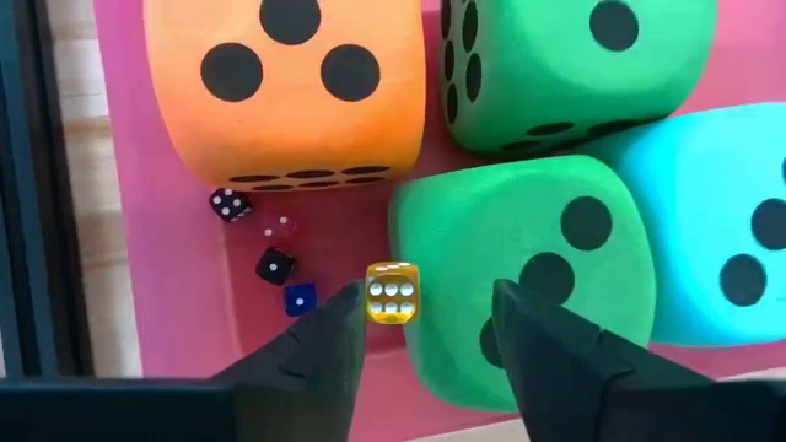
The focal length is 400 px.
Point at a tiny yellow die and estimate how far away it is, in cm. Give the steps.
Position in the image: (392, 295)
Edge pixels: (392, 262), (392, 323)
Apparent span = 323 - 262 = 61 px
Actual span ≈ 1.7 cm
Depth = focal length · actual span / apparent span = 400 · 1.7 / 61 = 11.1 cm
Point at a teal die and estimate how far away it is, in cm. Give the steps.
Position in the image: (720, 233)
Edge pixels: (688, 114), (688, 345)
Apparent span = 345 - 114 = 231 px
Actual span ≈ 7.7 cm
Depth = focal length · actual span / apparent span = 400 · 7.7 / 231 = 13.3 cm
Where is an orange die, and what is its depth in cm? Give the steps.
Position in the image: (289, 85)
Edge pixels: (156, 96), (425, 96)
Apparent span = 425 - 156 = 269 px
Actual span ≈ 7.6 cm
Depth = focal length · actual span / apparent span = 400 · 7.6 / 269 = 11.3 cm
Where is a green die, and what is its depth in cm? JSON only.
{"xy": [528, 265], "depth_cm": 11.9}
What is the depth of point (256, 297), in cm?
18.9
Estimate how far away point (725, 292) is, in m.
0.126
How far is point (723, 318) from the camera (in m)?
0.126
